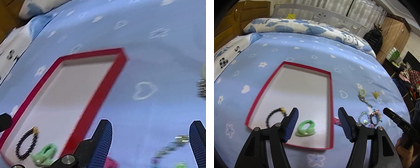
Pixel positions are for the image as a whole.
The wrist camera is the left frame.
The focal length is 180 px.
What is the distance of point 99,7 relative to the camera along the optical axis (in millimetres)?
678

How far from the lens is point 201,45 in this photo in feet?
0.92

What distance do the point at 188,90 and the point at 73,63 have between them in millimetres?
305

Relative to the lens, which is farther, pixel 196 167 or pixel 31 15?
pixel 31 15

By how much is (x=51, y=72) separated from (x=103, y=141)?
0.39m

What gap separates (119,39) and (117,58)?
0.372 feet

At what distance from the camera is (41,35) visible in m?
0.83

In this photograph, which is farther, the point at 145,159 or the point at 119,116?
the point at 119,116

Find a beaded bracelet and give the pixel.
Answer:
(168, 161)

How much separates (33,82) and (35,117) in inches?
6.54

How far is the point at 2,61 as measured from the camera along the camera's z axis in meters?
0.76

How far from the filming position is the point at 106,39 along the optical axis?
1.530 ft

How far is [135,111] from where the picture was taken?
0.26 m

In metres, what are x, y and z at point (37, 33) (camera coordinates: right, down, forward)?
(-0.346, -0.247, 0.877)

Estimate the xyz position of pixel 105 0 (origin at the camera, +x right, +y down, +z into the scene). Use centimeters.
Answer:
(-0.4, -33.7, 70.5)

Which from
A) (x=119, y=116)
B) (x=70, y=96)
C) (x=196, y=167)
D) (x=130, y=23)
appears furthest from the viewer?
(x=130, y=23)

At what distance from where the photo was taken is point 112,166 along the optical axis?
0.21 m

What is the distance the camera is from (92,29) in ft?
1.82
